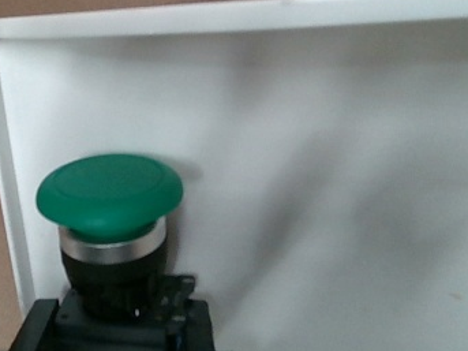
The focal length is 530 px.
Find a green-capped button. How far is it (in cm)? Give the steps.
Pixel: (109, 198)
Opposite edges: (37, 198), (180, 198)
Size in pixels = 180 - 37 = 143 px
Real size: about 3.8 cm
Depth = focal length * real size / size in pixels = 530 * 3.8 / 143 = 14.1 cm
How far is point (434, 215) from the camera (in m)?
0.168
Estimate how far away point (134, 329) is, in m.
0.135
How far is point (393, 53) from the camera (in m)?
0.155
